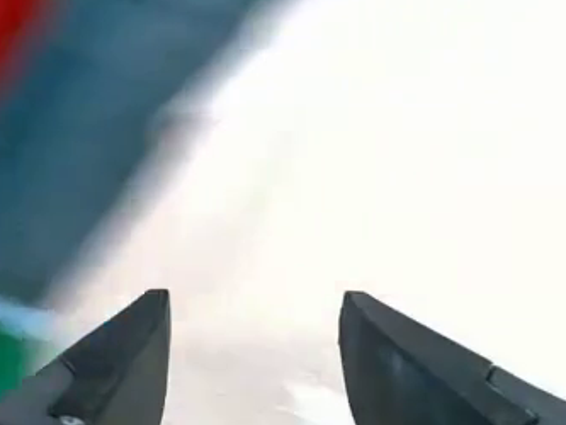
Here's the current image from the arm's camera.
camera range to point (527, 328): 261 mm
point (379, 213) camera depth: 295 mm
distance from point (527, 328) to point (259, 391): 122 mm
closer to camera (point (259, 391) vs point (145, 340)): point (145, 340)
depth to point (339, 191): 304 mm
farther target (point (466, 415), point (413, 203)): point (413, 203)
